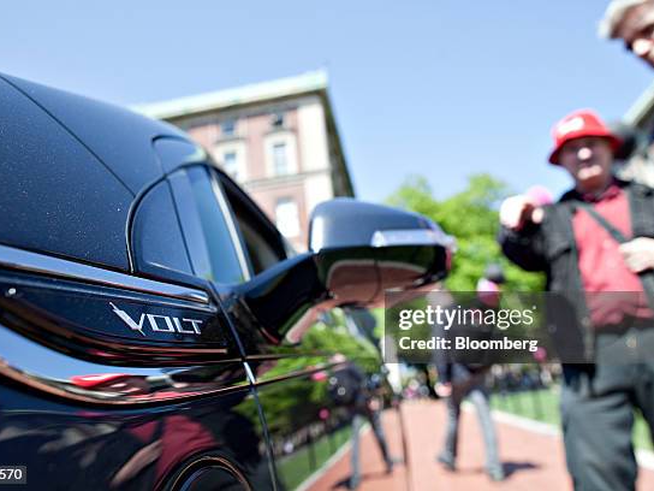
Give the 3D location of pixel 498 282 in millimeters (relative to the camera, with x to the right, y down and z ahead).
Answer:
(1676, 358, 5386)

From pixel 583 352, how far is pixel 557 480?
12.0ft

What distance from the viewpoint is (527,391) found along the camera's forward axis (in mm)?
18262

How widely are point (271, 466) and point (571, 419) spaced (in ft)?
4.85

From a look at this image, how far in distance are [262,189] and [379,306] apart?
30696 mm

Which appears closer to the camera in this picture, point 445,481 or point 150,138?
point 150,138

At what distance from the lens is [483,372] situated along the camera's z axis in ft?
17.6

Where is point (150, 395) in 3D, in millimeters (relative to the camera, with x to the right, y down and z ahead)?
(-205, 174, 633)

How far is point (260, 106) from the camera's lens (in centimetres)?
3325

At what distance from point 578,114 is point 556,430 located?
21.8ft

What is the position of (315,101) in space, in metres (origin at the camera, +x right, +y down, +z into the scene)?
(-0.69, -8.62, 32.80)

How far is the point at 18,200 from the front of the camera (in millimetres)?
662

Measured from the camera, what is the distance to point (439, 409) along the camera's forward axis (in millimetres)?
14643

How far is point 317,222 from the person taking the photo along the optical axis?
1.12 metres

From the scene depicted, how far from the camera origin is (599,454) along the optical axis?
182 centimetres

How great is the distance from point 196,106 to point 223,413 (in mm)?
35035

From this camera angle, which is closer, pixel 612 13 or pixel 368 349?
pixel 612 13

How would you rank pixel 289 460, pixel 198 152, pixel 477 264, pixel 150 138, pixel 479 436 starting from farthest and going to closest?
pixel 477 264, pixel 479 436, pixel 198 152, pixel 150 138, pixel 289 460

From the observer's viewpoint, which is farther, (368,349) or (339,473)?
(368,349)

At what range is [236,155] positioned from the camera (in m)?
32.6

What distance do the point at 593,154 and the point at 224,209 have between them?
5.05 feet

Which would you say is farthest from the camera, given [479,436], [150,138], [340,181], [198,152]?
[340,181]

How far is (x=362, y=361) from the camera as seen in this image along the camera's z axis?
6.17 feet
